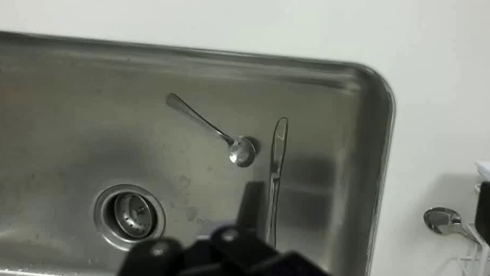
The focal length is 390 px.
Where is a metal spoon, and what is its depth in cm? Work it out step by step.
Pixel: (240, 146)
Edges: (178, 95), (252, 161)
Apparent size = √((252 − 178)² + (161 − 95)²) = 99 px
Actual size ≈ 14.4 cm
Depth = focal length × actual size / apparent size = 390 × 14.4 / 99 = 56.7 cm
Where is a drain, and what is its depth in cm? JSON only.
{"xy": [128, 210], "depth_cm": 63.3}
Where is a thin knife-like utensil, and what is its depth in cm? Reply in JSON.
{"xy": [283, 124], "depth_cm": 57.2}
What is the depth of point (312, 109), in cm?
56.2
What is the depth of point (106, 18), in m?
0.408
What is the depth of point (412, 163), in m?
0.443
